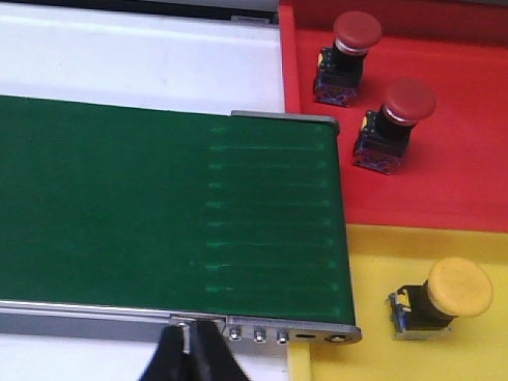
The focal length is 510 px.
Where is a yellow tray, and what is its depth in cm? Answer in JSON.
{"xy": [467, 370], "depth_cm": 36.0}
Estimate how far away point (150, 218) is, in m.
0.326
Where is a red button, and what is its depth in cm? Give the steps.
Location: (357, 28)
Endpoints: (336, 19), (378, 40)
Size in pixels = sqrt((378 - 336)^2 + (40 - 19)^2) = 47 px
Actual size ≈ 3.6 cm
Distance = focal length * actual size / size in pixels = 510 * 3.6 / 47 = 39.1 cm
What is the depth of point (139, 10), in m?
0.508
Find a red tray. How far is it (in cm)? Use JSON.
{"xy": [457, 181], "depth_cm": 43.4}
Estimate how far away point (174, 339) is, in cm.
10.4
